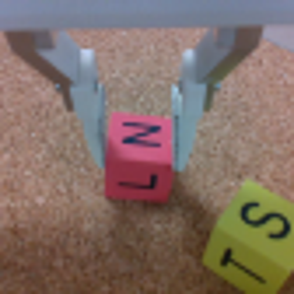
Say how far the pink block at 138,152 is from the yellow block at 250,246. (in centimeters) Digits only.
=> 6.8
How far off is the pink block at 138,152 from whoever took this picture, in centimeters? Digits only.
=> 18.3
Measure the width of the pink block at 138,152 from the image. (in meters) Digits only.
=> 0.031
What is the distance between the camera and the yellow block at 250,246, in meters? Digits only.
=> 0.153
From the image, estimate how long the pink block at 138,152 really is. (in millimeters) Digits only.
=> 44
